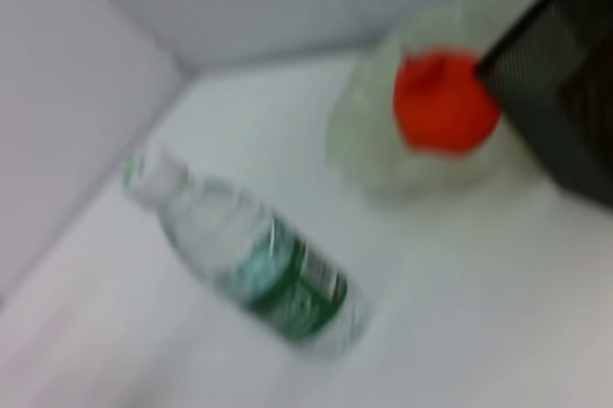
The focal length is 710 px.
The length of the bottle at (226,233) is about 17.7 cm.
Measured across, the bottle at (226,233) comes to 5.6 cm.
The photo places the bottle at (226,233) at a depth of 39.7 cm.
